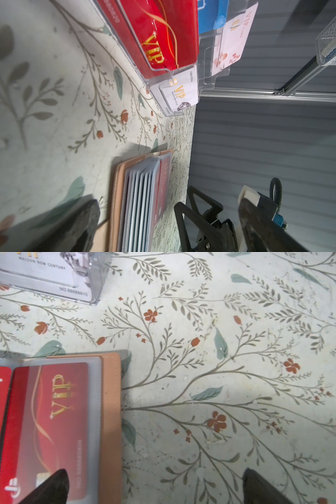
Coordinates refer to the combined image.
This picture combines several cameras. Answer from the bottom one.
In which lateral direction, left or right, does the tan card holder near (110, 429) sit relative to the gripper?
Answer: My answer: left.
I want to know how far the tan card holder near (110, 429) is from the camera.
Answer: Its depth is about 0.123 m.
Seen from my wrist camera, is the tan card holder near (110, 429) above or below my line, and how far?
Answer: Go 0.003 m up.
